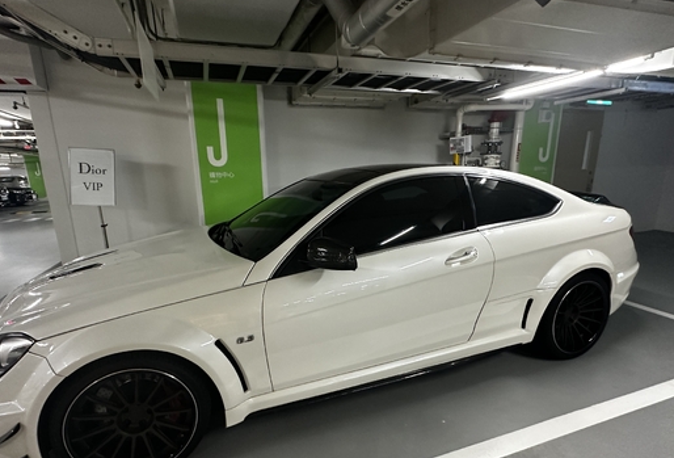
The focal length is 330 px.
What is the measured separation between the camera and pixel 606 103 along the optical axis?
5.66 metres

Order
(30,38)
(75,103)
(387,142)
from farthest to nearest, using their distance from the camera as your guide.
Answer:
(387,142)
(75,103)
(30,38)

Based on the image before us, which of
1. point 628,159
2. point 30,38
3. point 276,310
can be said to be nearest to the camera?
point 276,310

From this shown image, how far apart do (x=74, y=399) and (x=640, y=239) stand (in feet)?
27.0

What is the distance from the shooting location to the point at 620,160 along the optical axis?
6.73 m

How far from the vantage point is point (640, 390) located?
7.13 ft

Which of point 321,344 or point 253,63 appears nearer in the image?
point 321,344

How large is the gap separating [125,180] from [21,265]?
285 cm

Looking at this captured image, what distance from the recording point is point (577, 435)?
1800 mm

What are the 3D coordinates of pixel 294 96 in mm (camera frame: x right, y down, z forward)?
(-590, -1749, 4553)

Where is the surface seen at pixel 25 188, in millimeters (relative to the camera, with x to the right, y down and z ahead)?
(-16095, -2080, 16217)

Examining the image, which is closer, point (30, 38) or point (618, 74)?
point (30, 38)

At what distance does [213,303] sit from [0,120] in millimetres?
8742

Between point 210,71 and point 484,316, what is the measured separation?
3.31 m

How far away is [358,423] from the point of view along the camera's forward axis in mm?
1831

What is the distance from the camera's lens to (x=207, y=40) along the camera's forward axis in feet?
10.0

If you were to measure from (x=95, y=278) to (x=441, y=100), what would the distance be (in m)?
4.68

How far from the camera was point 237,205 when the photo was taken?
406 cm

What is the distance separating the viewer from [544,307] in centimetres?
229

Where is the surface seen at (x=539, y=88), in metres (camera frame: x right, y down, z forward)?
(2.33, -1.61, 4.20)

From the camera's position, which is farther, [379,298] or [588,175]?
[588,175]

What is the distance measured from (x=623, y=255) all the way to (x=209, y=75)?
3.94 m

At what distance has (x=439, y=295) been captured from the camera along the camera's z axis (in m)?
1.91
